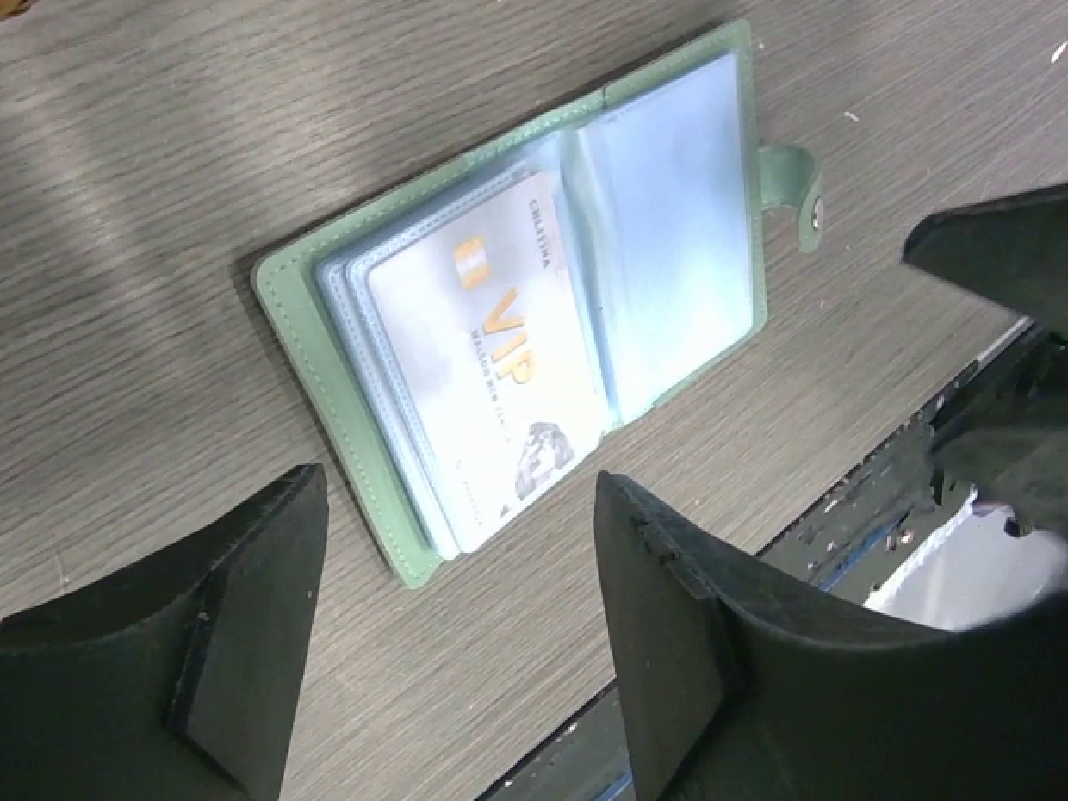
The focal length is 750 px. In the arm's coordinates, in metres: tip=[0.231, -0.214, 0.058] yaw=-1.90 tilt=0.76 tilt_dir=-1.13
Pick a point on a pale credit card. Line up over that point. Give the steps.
Pale credit card: pixel (472, 293)
Going straight down, the gripper lands at: (371, 422)
Gap right in the picture: about 0.026 m
Gap up in the picture: about 0.028 m
Picture right, in the arm's axes = (cos(yaw), sin(yaw)) = (cos(-1.90), sin(-1.90)) = (-0.323, -0.946)
Picture up, in the arm's axes = (-sin(yaw), cos(yaw)) = (0.946, -0.323)
Move = gap right * picture right + gap up * picture up = 0.026 * (-0.323, -0.946) + 0.028 * (0.946, -0.323) = (0.018, -0.034) m
Target = tip + move = (0.231, -0.214) + (0.018, -0.034) = (0.249, -0.248) m
Distance to move = sqrt(0.018^2 + (-0.034)^2) = 0.038 m
Lined up to begin with (within 0.02 m)? 0.038 >= 0.02, so no
